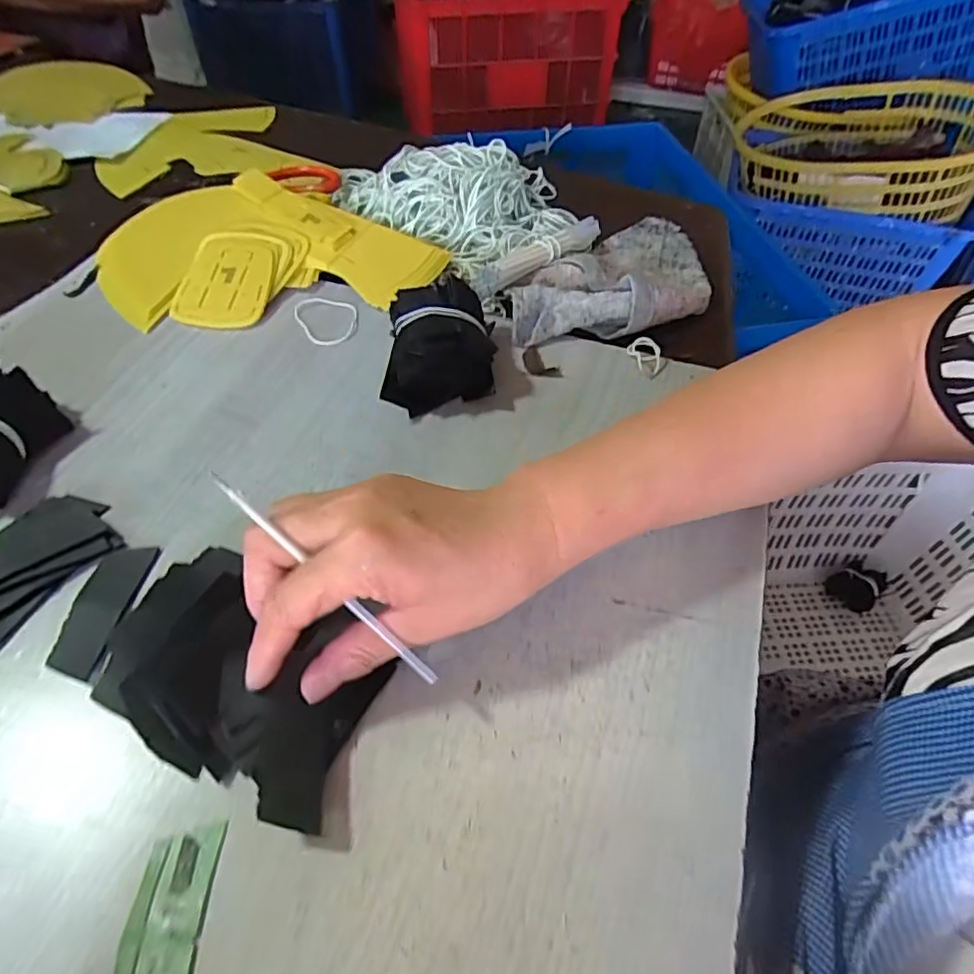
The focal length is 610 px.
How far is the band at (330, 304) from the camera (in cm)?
46.8
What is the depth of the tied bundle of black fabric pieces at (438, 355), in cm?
41.1
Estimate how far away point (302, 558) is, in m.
0.254
